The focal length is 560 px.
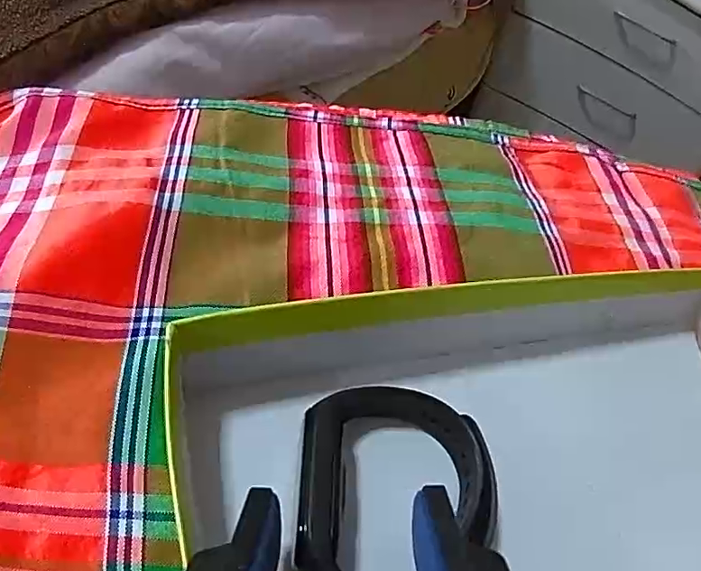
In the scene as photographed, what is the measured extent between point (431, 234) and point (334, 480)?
0.115 meters

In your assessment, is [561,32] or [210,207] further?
[561,32]

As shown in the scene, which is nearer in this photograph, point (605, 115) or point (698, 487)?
point (698, 487)

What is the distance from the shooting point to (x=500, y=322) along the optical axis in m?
0.176

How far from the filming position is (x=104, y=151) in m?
0.214

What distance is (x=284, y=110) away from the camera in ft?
0.847

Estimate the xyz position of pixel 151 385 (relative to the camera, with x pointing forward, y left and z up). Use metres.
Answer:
(0.155, 0.059, -0.028)

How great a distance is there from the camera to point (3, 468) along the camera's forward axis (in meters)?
0.126

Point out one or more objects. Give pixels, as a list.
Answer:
- black band [393,508]

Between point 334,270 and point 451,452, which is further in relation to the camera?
point 334,270

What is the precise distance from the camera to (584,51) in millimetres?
737

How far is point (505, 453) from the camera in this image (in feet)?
0.530

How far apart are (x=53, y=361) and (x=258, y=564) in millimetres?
100

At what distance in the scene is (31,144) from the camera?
0.687 ft

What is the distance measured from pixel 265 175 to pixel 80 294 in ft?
0.294

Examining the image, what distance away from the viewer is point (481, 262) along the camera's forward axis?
8.37 inches

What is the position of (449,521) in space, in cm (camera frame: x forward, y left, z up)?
(10.2, -2.0, -4.7)

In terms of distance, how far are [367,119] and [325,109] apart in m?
0.022
